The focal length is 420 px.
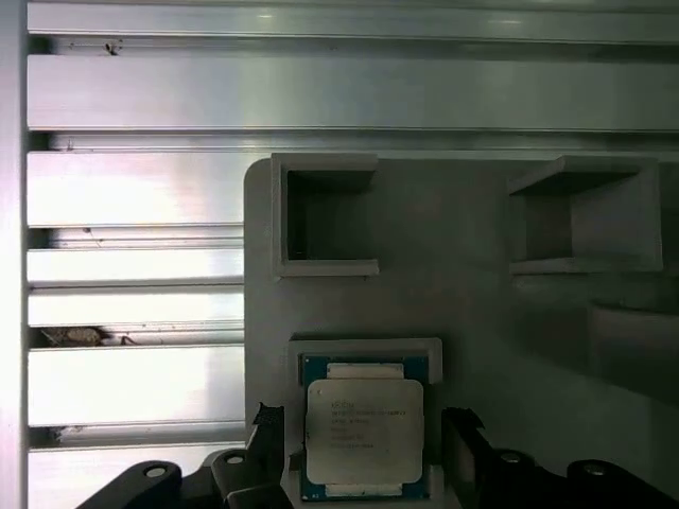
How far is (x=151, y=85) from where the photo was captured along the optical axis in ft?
0.564

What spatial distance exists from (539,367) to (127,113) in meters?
0.199

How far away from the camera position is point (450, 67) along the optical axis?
0.179m

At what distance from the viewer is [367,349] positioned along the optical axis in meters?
0.157

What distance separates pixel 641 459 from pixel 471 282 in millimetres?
104

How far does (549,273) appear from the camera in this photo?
0.159 meters

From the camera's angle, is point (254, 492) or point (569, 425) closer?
point (254, 492)

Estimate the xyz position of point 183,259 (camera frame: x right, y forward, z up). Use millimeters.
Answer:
(-63, 171, 1)

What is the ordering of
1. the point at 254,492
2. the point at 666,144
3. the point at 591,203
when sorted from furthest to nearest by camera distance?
the point at 666,144 > the point at 591,203 > the point at 254,492

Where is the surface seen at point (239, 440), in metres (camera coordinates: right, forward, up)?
(-0.040, 0.170, -0.073)

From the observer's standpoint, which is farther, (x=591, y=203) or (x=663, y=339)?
(x=591, y=203)

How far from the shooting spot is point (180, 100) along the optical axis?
0.566ft

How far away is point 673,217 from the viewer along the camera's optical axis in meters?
0.176

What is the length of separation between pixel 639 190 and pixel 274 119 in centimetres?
13.6

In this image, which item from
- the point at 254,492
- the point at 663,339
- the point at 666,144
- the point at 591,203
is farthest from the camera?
the point at 666,144

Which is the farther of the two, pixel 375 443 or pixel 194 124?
pixel 194 124

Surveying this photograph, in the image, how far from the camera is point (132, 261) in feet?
0.558

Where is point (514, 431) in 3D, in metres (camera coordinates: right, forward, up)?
(0.072, 0.171, -0.070)

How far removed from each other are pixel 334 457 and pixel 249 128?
0.132m

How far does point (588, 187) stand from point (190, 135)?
0.158 metres

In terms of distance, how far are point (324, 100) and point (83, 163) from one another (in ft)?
0.334

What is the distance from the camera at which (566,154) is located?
0.184m

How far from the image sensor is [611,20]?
0.604 ft
